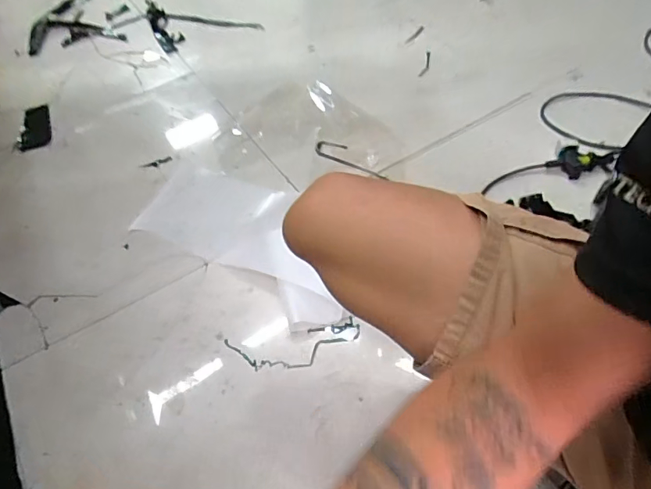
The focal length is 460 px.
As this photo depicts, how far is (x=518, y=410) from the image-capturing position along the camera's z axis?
0.265 meters

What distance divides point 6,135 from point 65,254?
45.6 centimetres

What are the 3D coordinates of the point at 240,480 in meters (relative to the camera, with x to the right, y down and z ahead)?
(-0.114, 0.314, 0.603)

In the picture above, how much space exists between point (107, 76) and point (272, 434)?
3.638ft

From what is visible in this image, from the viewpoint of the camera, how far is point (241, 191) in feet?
3.147

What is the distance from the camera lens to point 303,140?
1039mm

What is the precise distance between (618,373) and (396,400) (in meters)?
0.453

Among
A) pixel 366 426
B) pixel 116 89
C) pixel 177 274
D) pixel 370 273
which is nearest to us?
pixel 370 273

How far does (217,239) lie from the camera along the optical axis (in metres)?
0.884

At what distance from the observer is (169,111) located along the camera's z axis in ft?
3.912

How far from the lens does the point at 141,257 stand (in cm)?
87.6

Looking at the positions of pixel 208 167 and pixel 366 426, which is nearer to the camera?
pixel 366 426

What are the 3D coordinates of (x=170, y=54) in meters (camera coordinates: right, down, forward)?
(-0.444, -0.543, 1.317)

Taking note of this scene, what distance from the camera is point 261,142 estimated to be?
1.061 m

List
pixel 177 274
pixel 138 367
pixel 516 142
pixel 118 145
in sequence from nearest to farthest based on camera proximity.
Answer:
pixel 138 367 → pixel 177 274 → pixel 516 142 → pixel 118 145

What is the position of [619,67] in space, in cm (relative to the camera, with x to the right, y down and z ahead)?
(73.5, -44.2, 116.7)

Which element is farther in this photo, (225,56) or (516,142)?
(225,56)

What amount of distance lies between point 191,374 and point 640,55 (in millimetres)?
1285

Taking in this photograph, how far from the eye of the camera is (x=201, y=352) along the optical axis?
74.0 cm

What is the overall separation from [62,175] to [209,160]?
1.120 ft

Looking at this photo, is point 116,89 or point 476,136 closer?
point 476,136

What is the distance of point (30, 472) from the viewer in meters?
0.639

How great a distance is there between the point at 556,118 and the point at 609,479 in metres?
0.869
